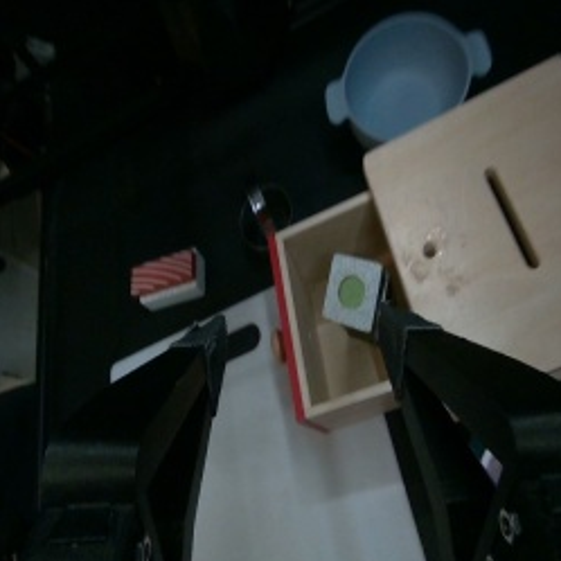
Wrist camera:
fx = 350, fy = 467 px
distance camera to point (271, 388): 34cm
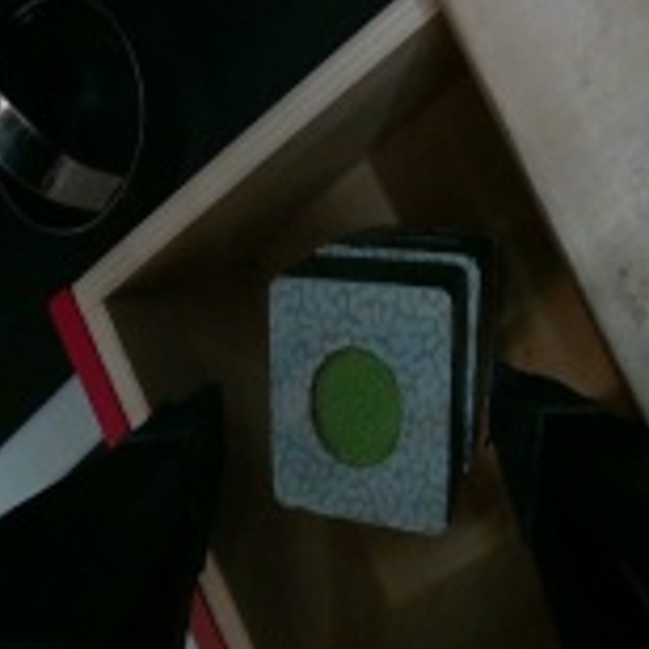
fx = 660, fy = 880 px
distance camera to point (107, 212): 24cm
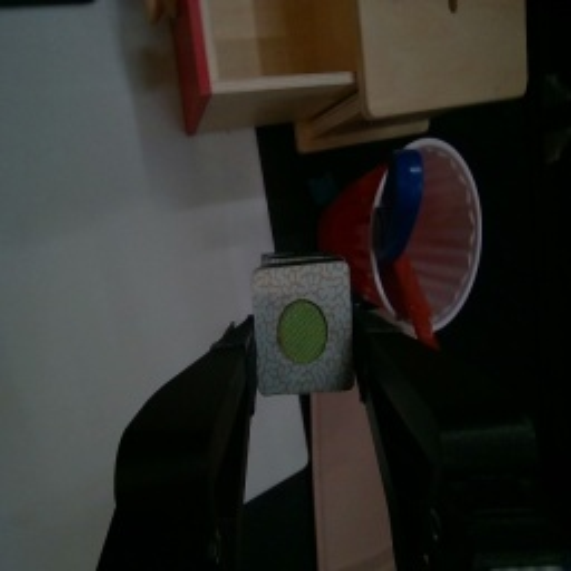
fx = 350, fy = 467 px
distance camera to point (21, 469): 25cm
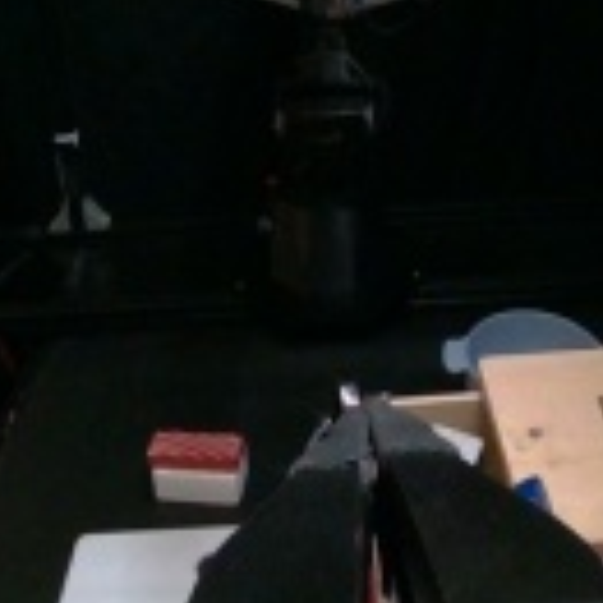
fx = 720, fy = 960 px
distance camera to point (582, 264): 80cm
